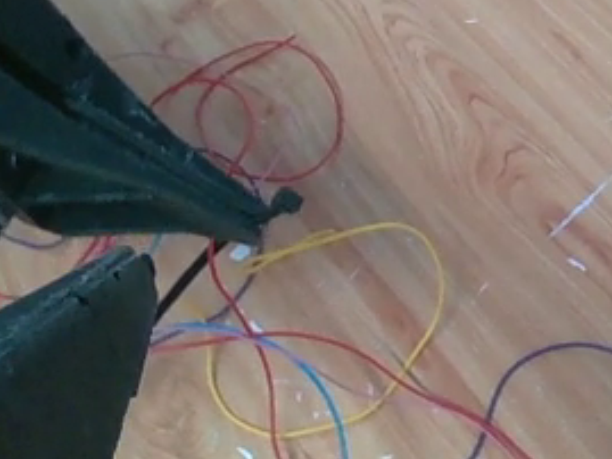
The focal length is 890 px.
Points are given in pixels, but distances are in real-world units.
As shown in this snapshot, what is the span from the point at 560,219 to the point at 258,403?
16.7 centimetres

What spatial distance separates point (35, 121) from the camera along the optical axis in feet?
0.876

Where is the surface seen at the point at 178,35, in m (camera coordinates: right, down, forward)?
(-0.071, -0.111, 0.510)

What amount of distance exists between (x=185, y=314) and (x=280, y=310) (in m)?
0.043

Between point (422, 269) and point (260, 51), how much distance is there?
16.4 cm

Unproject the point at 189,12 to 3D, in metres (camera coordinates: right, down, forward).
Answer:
(-0.067, -0.127, 0.519)

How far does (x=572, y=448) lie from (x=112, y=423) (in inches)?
10.95

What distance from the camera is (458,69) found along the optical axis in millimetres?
479

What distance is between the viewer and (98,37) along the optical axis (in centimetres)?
51.3

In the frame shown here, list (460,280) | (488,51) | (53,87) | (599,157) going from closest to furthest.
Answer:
(53,87) → (460,280) → (599,157) → (488,51)

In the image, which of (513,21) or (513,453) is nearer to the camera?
(513,453)

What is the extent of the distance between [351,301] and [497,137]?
11.9 centimetres

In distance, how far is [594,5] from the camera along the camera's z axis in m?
0.496

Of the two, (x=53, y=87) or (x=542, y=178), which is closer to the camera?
(x=53, y=87)

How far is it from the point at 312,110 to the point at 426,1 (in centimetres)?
10.3

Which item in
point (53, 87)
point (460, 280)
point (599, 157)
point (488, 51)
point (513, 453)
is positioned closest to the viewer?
point (53, 87)

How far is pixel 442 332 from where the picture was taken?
0.401m

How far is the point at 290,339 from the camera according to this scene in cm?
40.6

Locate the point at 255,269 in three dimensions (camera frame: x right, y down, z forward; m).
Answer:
(-0.022, 0.018, 0.426)

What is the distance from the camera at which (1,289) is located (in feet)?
1.425

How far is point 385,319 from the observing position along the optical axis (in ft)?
1.334

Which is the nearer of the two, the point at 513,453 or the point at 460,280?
the point at 513,453

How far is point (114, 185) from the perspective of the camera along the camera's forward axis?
29.7cm
